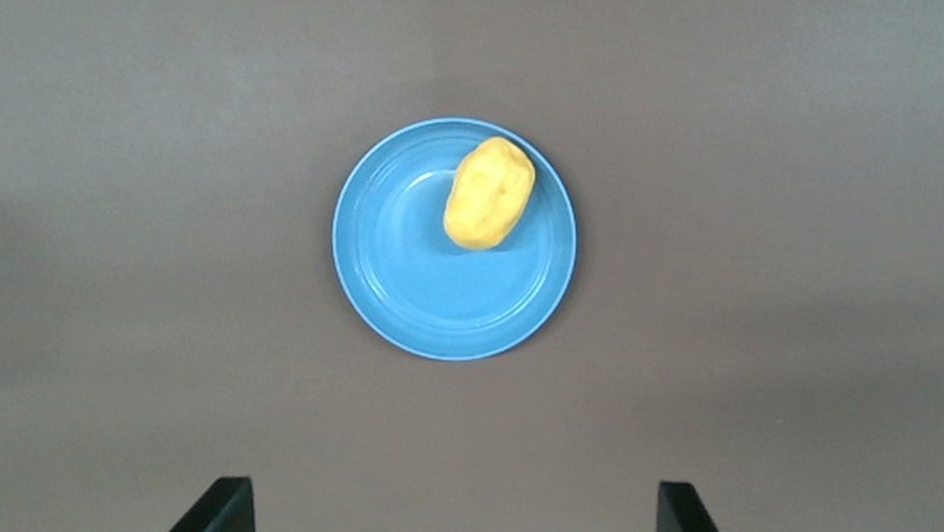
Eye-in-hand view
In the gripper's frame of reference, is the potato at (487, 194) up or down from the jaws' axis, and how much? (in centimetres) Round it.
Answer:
up by 6 cm
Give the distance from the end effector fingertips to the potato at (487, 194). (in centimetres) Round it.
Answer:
approx. 38 cm
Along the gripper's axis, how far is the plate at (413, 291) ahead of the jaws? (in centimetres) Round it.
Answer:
approx. 42 cm
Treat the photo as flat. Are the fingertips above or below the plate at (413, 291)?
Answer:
below
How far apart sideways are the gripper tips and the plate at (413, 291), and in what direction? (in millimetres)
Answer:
left by 65 mm
